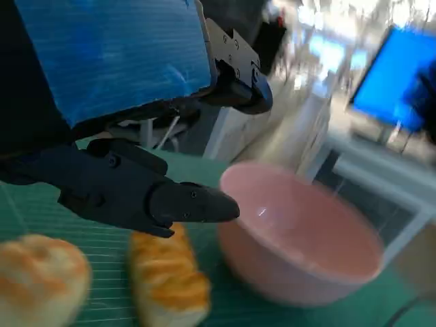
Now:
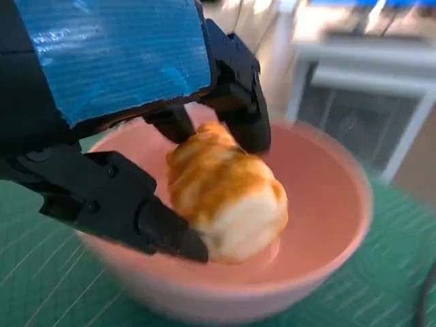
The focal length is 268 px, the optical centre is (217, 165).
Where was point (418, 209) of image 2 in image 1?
[403, 291]
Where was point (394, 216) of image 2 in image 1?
[385, 289]
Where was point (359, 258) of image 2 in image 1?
[358, 306]
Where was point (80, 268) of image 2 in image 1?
hidden
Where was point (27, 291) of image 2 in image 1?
hidden
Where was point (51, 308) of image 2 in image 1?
hidden
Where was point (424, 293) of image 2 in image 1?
out of view
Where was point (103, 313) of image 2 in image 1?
hidden
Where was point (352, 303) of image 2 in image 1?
out of view
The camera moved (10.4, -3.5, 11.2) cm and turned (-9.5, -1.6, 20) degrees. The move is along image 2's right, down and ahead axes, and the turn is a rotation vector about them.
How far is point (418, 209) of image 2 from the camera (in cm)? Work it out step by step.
Match in image 1: (403, 291)
Lens distortion: small
Corrected for the turn = (403, 291) rotated by (9.5, 1.6, -20) degrees = (430, 174)
Disparity in y = 174 − 209 = -35 px
Pixels from centre = 174 − 165 = 9 px
Depth = (focal length × move down − pixels from centre × move ahead) ÷ disparity = (268 × (-3.5) − 9 × 11.2) ÷ (-35) = (-938 − 100.8) ÷ (-35) = -1038.8 ÷ (-35) = 29.7 cm
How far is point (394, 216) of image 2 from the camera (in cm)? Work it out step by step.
Match in image 1: (385, 289)
Lens distortion: small
Corrected for the turn = (385, 289) rotated by (9.5, 1.6, -20) degrees = (412, 178)
Disparity in y = 178 − 216 = -38 px
Pixels from centre = 178 − 165 = 13 px
Depth = (focal length × move down − pixels from centre × move ahead) ÷ disparity = (268 × (-3.5) − 13 × 11.2) ÷ (-38) = (-938 − 145.6) ÷ (-38) = -1083.6 ÷ (-38) = 28.5 cm
